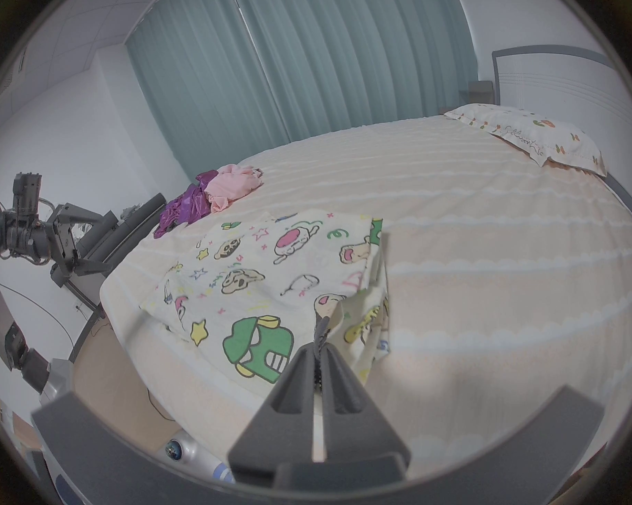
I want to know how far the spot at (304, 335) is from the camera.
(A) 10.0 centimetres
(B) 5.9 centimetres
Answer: A
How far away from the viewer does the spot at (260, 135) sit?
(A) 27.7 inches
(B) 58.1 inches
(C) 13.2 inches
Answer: B
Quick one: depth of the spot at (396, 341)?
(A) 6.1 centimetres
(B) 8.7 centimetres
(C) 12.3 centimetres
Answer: C
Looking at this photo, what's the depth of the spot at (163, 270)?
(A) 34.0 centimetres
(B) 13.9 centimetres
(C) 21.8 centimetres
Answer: A
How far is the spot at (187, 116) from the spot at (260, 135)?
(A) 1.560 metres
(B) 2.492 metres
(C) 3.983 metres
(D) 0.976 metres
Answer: D
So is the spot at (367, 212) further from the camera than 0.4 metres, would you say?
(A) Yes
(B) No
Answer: B
